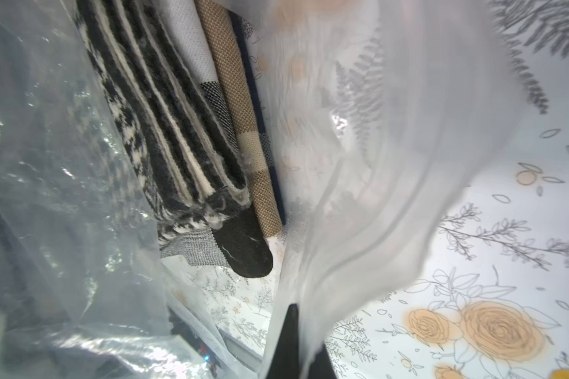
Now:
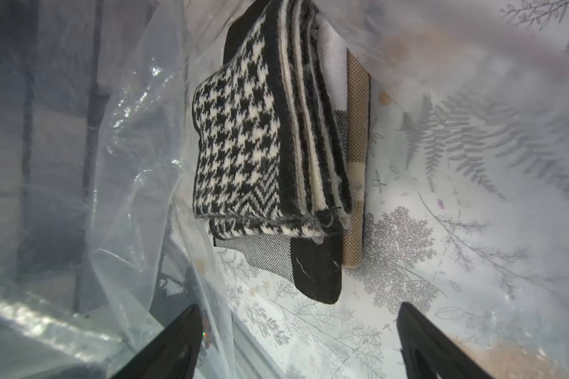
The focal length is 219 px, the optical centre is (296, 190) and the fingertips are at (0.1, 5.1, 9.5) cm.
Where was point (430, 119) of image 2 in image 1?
[348, 87]
